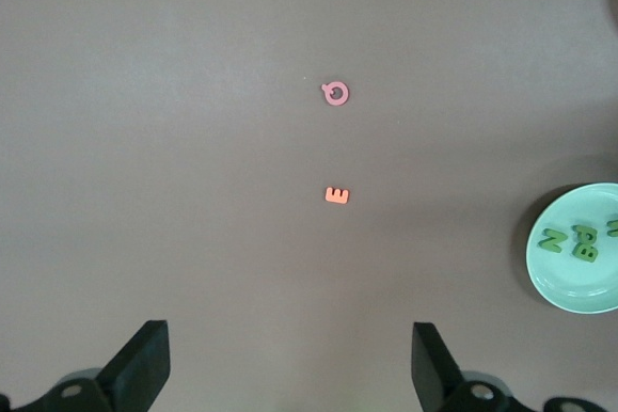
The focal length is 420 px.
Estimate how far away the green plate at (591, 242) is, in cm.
64.0
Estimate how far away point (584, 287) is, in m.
0.625
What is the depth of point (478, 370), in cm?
66.7
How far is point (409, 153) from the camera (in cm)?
59.9
